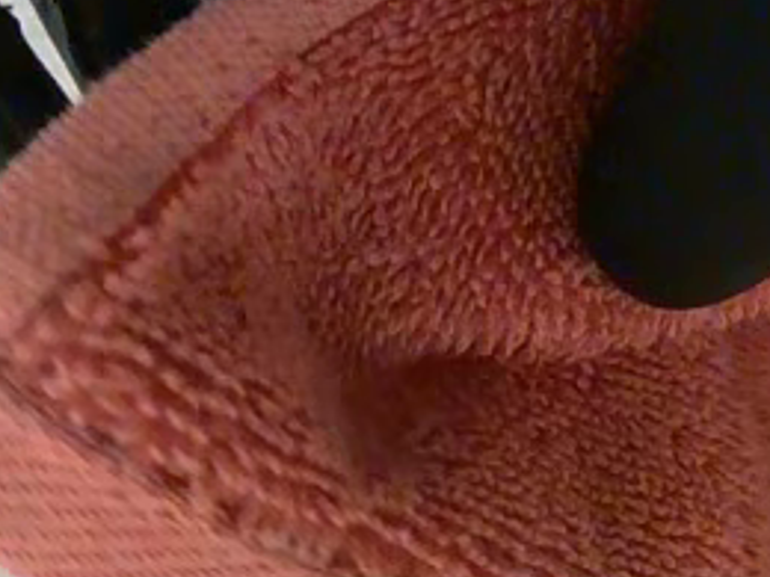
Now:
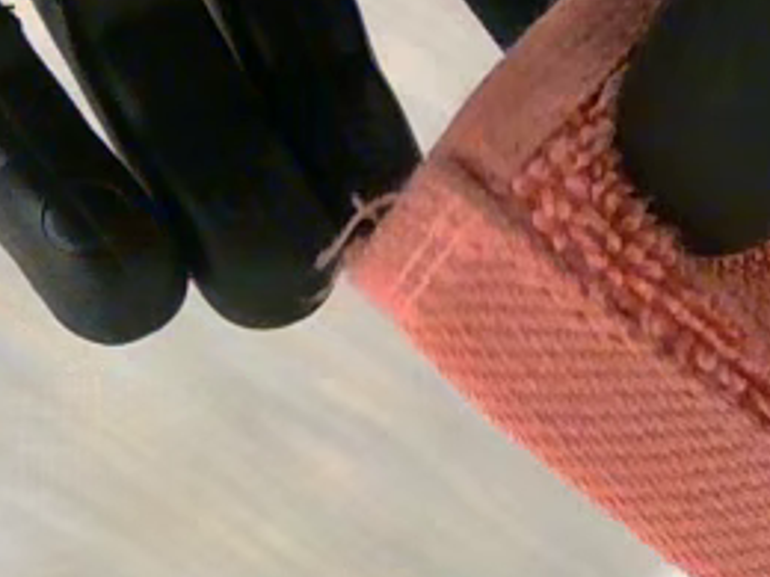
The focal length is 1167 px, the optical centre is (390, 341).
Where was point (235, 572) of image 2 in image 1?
out of view
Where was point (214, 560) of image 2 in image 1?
out of view
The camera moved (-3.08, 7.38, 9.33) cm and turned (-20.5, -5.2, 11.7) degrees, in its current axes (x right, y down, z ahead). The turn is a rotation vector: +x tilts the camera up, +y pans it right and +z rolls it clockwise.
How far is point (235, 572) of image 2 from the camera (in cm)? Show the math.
Same point in image 1: out of view, so can't triangulate
Depth by eye ≈ 59.5 cm
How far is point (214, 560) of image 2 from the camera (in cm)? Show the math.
Same point in image 1: out of view, so can't triangulate
Depth by eye ≈ 59.2 cm
